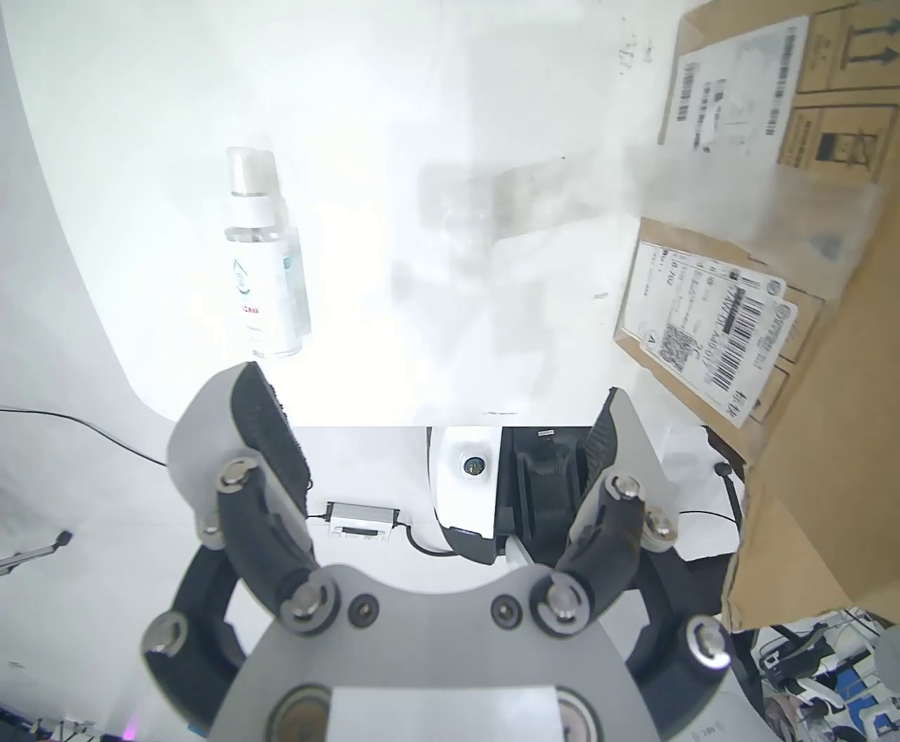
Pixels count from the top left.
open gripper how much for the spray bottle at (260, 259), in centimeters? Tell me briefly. A gripper closing on the spray bottle at (260, 259) needs an opening of about 3.9 cm.
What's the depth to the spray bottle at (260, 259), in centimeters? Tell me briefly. The distance between the lens and the spray bottle at (260, 259) is 22.4 cm.
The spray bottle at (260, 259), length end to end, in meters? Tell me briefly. At its longest, the spray bottle at (260, 259) measures roughly 0.143 m.
